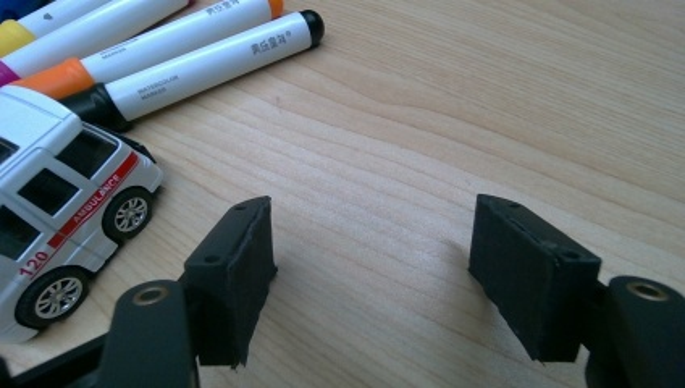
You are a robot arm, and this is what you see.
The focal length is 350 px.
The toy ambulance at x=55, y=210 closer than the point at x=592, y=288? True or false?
False
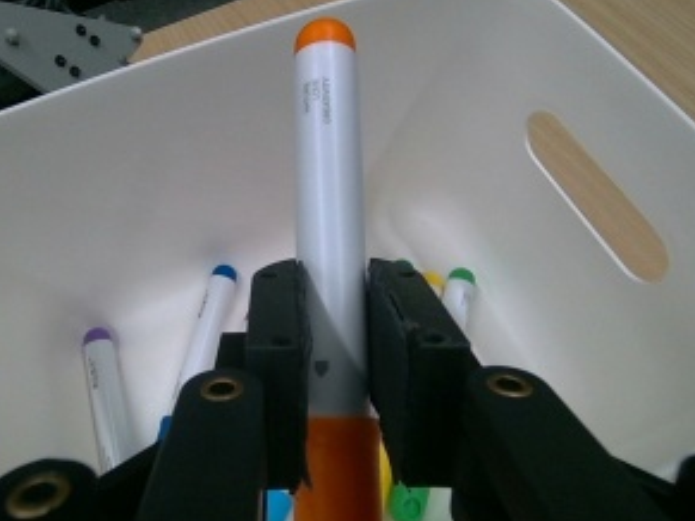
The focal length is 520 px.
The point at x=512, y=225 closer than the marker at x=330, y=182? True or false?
False
